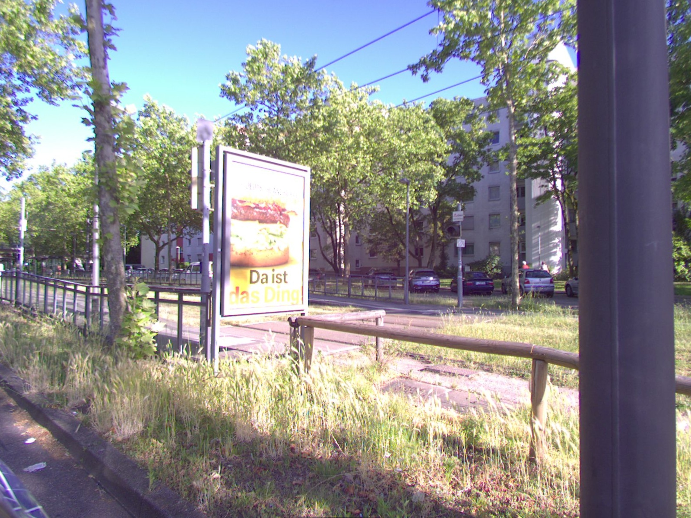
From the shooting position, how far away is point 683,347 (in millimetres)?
7294

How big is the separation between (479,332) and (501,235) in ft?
122

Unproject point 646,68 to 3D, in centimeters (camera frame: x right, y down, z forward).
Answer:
(112, -69, 161)

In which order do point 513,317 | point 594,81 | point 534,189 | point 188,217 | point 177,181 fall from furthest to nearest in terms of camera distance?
point 188,217 > point 534,189 > point 177,181 > point 513,317 > point 594,81

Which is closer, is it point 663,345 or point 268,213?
point 268,213

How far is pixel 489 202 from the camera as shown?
44276 millimetres

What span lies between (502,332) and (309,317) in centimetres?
452

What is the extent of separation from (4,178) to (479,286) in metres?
25.4

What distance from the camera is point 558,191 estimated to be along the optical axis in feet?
108

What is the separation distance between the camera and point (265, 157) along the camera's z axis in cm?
549

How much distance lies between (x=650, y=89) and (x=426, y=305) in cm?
1431

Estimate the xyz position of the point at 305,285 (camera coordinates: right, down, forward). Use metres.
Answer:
(-0.55, 0.35, 5.88)

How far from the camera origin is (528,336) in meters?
7.99

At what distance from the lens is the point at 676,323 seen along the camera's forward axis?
9037mm

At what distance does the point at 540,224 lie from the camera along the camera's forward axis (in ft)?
123

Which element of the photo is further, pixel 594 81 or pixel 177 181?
pixel 177 181

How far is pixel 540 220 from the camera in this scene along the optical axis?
3763 cm

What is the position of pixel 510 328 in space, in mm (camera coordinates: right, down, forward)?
(3663, 1505, 9618)

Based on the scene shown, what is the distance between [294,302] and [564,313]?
10113mm

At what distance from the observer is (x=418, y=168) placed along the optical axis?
87.8 ft

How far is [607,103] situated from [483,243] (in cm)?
4480

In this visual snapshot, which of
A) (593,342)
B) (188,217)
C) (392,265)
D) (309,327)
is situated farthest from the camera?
(392,265)

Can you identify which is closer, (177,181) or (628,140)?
(628,140)
